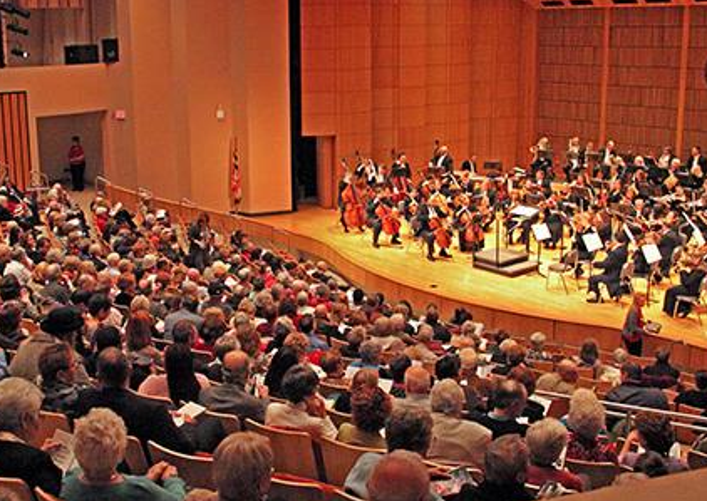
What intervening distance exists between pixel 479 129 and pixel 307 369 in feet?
50.8

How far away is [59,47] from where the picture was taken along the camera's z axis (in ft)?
52.5

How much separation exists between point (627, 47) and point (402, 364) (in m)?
14.0

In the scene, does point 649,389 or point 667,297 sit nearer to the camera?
point 649,389

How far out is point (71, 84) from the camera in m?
15.1

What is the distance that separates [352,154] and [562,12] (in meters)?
5.16

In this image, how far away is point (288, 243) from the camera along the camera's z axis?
13.9 m

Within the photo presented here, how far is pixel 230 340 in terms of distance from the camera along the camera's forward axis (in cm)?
455

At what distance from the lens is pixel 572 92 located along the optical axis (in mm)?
18235

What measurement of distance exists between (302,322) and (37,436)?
129 inches

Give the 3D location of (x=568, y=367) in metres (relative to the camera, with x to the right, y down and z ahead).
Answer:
(1.30, 0.70, 5.83)

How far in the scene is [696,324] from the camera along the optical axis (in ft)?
32.2

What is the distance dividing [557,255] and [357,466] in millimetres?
9939

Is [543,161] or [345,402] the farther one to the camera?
[543,161]

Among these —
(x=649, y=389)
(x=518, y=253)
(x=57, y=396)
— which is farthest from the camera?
(x=518, y=253)

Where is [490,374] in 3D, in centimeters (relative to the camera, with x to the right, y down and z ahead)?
(81, 74, 572)

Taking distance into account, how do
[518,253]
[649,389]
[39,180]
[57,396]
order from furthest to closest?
1. [39,180]
2. [518,253]
3. [649,389]
4. [57,396]

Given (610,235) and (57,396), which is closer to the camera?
(57,396)

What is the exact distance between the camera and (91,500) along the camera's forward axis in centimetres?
247

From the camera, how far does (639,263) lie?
10.5 metres

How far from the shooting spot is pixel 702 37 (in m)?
16.0

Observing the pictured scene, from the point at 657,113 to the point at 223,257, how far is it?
1019cm

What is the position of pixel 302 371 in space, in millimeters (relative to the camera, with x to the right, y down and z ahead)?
(-196, 457, 3597)
